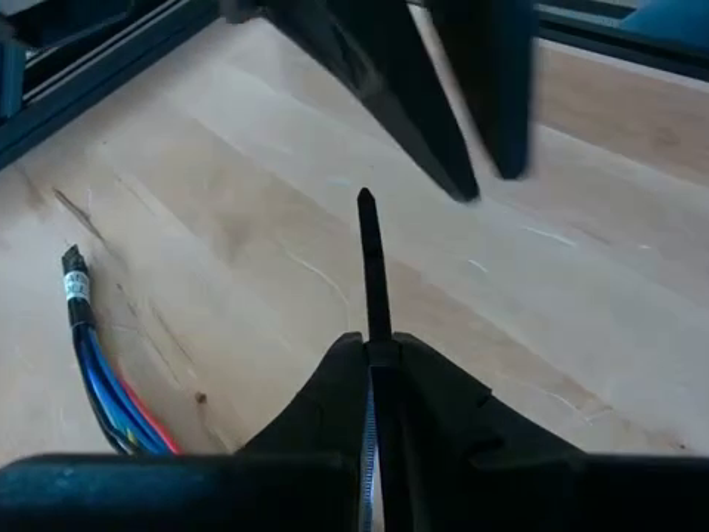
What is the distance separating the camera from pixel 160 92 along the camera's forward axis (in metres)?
0.29

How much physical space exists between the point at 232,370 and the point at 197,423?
0.02 meters

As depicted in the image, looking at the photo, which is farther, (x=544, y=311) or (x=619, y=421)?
(x=544, y=311)

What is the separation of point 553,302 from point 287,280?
96 mm

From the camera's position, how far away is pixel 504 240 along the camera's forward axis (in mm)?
177

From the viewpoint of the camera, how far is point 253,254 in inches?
7.82

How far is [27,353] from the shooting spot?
19.4 centimetres

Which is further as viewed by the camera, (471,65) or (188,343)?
(188,343)

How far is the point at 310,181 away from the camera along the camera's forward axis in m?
0.22

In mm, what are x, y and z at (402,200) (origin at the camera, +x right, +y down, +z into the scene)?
(19, -27, 198)

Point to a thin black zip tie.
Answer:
(368, 259)

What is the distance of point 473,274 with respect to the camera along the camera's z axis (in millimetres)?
171

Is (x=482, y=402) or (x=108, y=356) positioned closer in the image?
(x=482, y=402)

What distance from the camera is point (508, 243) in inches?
6.91

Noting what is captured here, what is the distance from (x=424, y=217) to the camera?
0.19m

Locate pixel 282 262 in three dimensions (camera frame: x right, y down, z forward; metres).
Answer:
(-0.029, -0.001, 0.193)

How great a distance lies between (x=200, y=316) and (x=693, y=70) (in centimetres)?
22.6

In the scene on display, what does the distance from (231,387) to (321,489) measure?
5.51 inches
